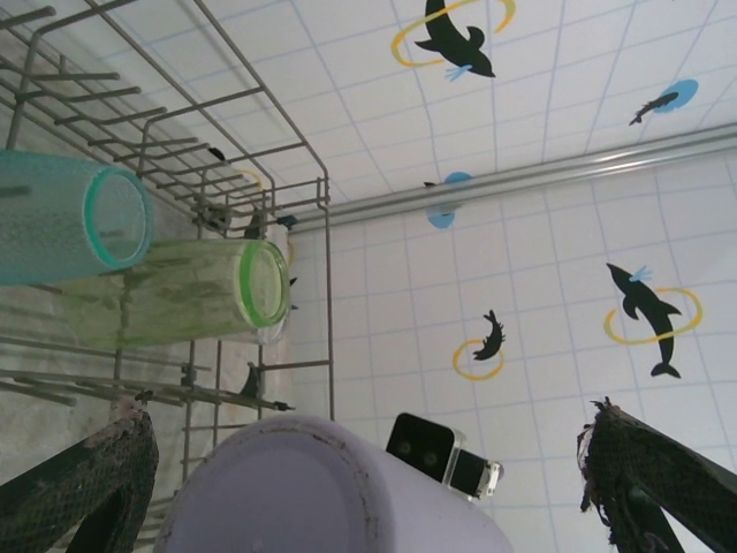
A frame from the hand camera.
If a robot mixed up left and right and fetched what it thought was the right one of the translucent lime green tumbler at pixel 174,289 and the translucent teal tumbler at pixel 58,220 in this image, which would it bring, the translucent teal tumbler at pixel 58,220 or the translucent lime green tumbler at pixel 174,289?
the translucent teal tumbler
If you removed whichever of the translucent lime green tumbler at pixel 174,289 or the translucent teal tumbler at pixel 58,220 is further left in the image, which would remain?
the translucent lime green tumbler
